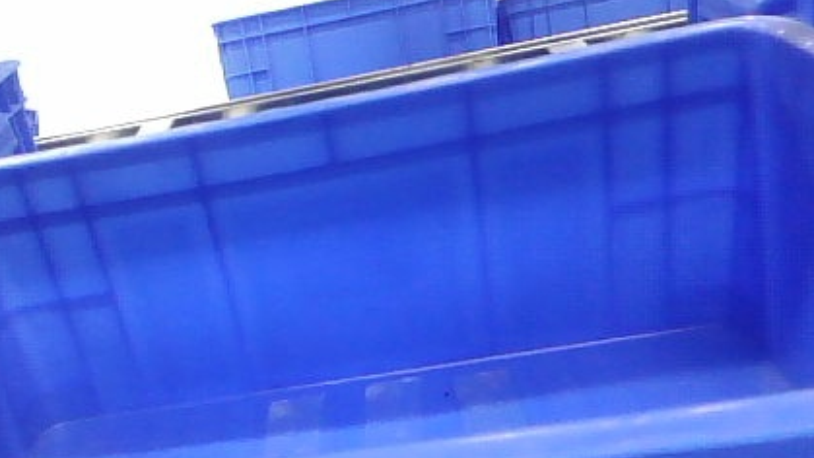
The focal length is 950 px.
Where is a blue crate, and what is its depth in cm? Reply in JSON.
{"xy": [436, 18], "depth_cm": 145.0}
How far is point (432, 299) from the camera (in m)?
0.521
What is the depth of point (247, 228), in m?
0.505
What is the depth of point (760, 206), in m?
0.465
